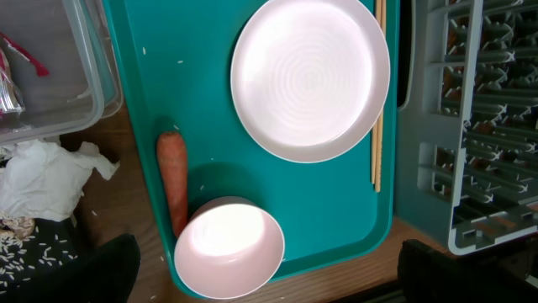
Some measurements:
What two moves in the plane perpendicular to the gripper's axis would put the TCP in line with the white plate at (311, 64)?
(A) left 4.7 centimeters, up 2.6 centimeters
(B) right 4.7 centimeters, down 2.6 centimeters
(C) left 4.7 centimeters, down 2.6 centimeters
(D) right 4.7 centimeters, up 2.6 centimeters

D

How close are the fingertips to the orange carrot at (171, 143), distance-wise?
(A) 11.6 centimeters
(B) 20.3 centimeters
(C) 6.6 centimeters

B

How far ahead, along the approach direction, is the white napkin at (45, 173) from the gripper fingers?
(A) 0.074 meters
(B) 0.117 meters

B

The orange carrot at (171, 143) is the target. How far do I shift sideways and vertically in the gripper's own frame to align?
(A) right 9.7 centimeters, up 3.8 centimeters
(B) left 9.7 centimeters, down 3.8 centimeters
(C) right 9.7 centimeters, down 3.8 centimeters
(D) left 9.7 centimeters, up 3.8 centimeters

B

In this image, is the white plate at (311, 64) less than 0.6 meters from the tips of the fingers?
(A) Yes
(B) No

A

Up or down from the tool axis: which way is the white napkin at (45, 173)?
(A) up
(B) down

B

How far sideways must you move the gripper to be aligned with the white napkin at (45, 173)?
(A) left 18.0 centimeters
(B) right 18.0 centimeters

A

